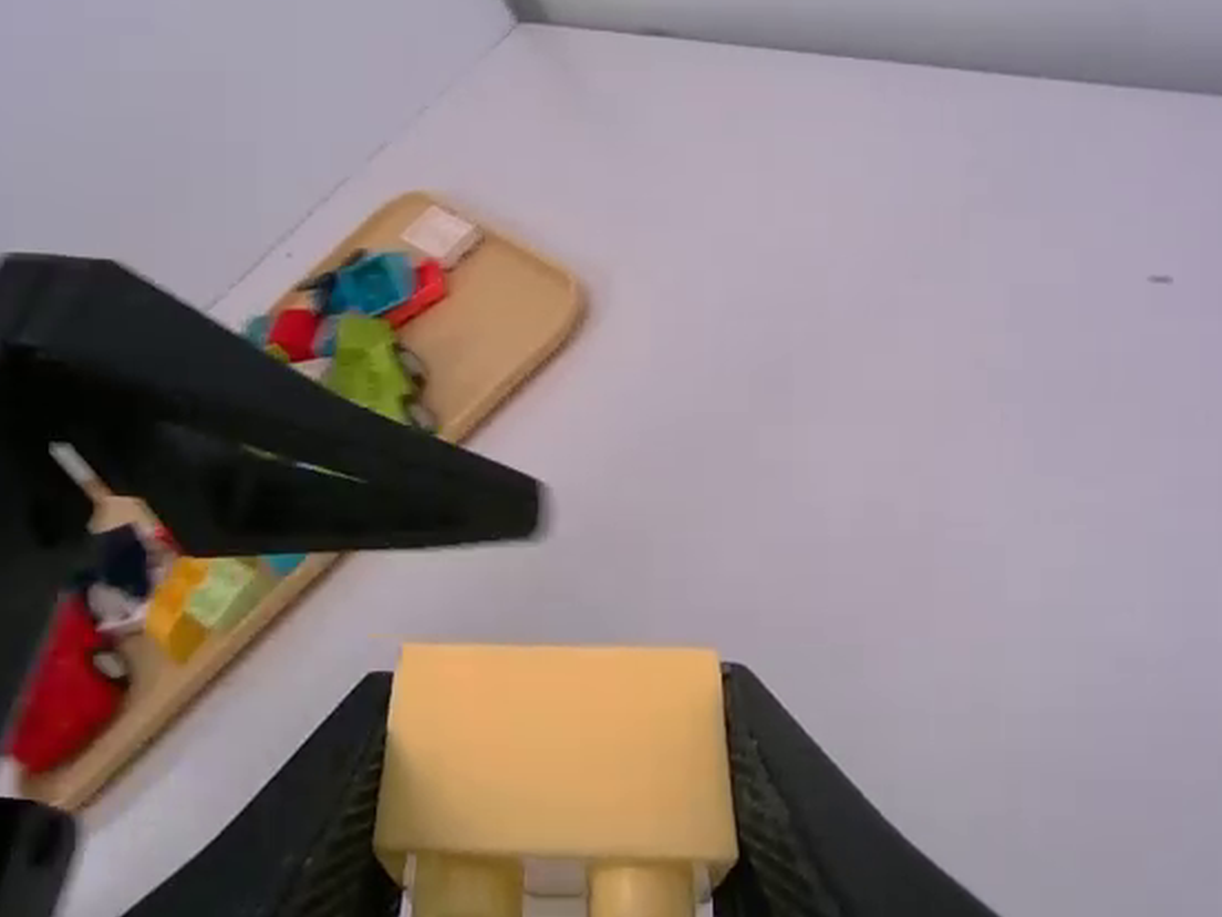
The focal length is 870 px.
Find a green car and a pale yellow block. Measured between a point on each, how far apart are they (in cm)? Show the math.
Green car: at (375, 373), depth ~ 46.1 cm
Pale yellow block: at (527, 754), depth ~ 8.1 cm
Gap in the image plane ~ 10.1 cm
Depth gap = 46.1 - 8.1 = 38.0 cm
Distance = sqrt(gap in the image plane**2 + depth gap**2) = sqrt(10.1**2 + 38.0**2) = 39.3 cm
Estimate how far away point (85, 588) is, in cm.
46.2
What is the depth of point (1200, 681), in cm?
21.5
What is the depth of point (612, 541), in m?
0.343
